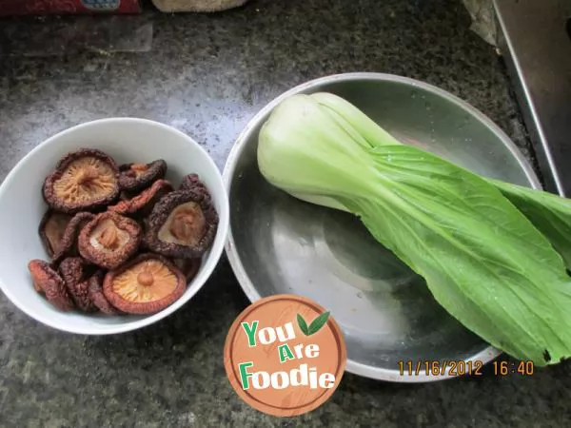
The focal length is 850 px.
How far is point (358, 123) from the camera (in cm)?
56.1
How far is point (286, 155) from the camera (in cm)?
54.4
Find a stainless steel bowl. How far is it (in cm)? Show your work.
Location: (346, 244)
Edges: (346, 367), (401, 79)
Size in pixels = √((401 − 346)² + (367 − 79)²) = 293 px
Real size ≈ 19.7 cm
Distance from the camera = focal length × real size / size in pixels = 850 × 19.7 / 293 = 57.2 cm
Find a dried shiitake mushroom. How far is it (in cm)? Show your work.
Location: (144, 284)
Edges: (103, 291), (186, 279)
Size in pixels = √((186 − 103)² + (291 − 279)²) = 84 px
Real size ≈ 5.0 cm
Distance from the camera = focal length × real size / size in pixels = 850 × 5.0 / 84 = 50.6 cm
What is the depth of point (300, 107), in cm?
55.1
